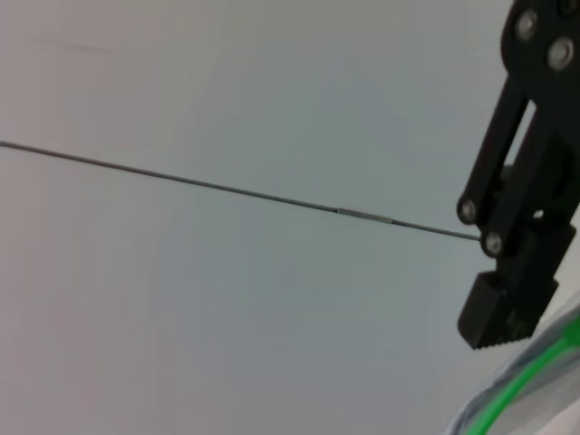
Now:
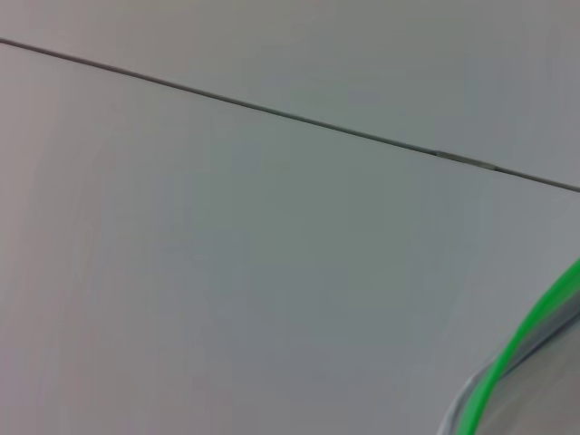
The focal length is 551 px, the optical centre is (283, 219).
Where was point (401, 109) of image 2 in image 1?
[299, 169]
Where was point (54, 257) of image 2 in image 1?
out of view
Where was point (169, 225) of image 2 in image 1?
[63, 305]
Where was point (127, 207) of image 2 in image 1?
[16, 290]
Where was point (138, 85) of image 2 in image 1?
[24, 159]
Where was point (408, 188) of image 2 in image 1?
[311, 247]
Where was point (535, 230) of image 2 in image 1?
[434, 280]
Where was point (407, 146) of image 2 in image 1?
[307, 205]
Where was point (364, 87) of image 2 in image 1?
[261, 150]
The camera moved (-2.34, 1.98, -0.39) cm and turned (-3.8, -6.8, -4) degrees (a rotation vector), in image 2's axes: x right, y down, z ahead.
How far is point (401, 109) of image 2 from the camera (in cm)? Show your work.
Same point in image 1: (299, 169)
Lens distortion: small
Corrected for the turn = (299, 169) rotated by (3.8, 6.8, 4) degrees = (370, 135)
Disparity in x = 370 - 401 = -31 px
Pixels from centre = 370 - 283 = 87 px
Depth = (focal length * move right - pixels from centre * move ahead) / disparity = (551 * (-2.34) - 87 * (-0.39)) / (-31) = (-1289.34 - (-33.93)) / (-31) = -1255.41 / (-31) = 40.5 cm
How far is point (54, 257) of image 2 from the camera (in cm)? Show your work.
Same point in image 1: out of view, so can't triangulate
Depth ≈ 40.8 cm
